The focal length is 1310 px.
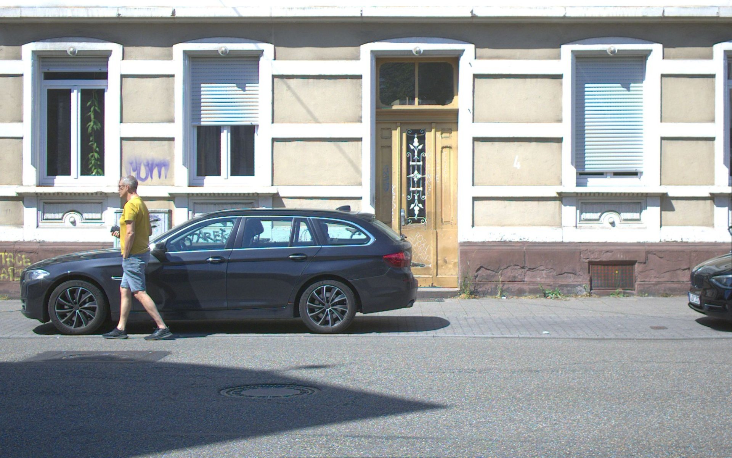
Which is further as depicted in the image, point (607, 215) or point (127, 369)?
point (607, 215)

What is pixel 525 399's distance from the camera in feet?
32.2

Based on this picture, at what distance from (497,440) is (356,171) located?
40.5 feet

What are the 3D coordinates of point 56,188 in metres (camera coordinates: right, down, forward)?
(-4.77, -0.55, 20.25)

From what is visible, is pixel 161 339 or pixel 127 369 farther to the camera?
pixel 161 339

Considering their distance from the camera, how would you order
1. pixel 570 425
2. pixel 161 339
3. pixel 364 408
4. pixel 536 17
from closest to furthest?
pixel 570 425 → pixel 364 408 → pixel 161 339 → pixel 536 17

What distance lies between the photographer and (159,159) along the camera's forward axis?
66.6ft

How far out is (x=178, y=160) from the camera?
20.3 meters

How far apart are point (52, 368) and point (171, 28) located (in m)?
9.53

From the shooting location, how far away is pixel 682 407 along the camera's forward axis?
9.54m

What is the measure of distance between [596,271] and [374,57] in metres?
4.73

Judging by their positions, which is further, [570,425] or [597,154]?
[597,154]

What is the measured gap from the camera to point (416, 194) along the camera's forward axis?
67.0 feet

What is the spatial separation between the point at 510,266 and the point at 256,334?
18.9ft

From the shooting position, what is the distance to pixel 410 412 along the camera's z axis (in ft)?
30.3

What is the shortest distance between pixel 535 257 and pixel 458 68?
239 inches

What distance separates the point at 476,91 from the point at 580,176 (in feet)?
6.78

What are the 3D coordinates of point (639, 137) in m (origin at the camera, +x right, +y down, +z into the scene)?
(4.30, -1.34, 20.35)

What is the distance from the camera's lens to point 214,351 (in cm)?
1343

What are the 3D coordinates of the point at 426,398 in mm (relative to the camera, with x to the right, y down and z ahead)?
(475, 1306, 9862)

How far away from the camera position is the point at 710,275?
53.2 feet

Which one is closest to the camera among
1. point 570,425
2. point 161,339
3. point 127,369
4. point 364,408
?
point 570,425

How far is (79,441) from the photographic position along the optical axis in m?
8.28
